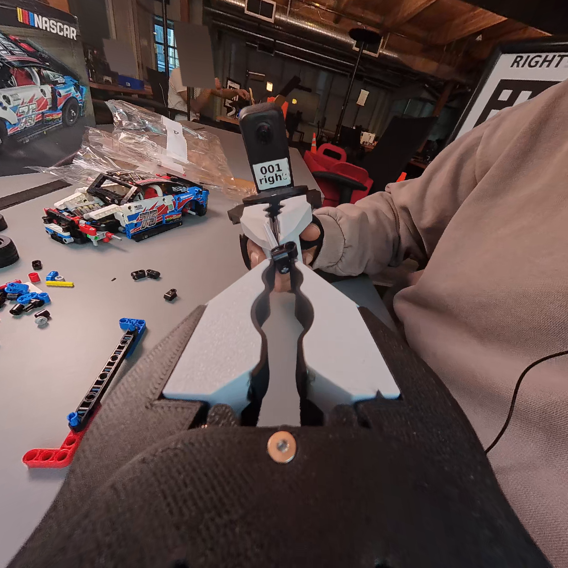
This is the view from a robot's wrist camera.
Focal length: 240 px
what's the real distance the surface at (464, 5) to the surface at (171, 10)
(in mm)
Roughly 5256 millimetres.
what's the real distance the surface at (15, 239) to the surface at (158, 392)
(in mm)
Roughly 398 millimetres.
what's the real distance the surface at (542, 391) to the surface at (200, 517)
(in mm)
Roughly 228 millimetres.
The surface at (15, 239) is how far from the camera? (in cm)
Roughly 30.2 centimetres.
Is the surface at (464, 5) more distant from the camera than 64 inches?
Yes.
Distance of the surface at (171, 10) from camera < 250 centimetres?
No.
